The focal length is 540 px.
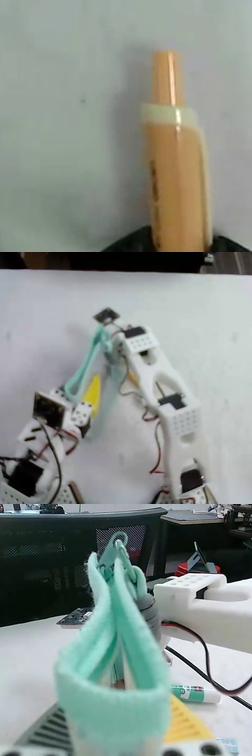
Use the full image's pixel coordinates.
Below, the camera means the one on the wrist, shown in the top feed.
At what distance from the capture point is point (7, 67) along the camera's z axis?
143mm

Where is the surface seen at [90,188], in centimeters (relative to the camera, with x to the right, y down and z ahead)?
(-1.0, 1.7, 14.9)

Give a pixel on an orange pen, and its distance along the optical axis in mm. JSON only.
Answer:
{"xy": [177, 193], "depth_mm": 127}

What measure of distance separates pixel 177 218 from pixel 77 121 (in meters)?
0.038

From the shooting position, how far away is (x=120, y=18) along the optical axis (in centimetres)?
14.0

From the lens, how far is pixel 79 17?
14.1 cm

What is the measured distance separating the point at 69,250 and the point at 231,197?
0.047 m

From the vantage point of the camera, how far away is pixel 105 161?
0.147 m

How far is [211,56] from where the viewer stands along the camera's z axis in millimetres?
141

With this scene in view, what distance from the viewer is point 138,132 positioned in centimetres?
14.5

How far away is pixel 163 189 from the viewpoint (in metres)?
0.128

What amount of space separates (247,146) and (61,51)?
54mm

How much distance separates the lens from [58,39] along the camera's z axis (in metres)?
0.142

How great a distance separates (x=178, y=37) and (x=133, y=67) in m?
0.014

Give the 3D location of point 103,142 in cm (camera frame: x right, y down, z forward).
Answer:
(-0.6, 0.4, 14.6)
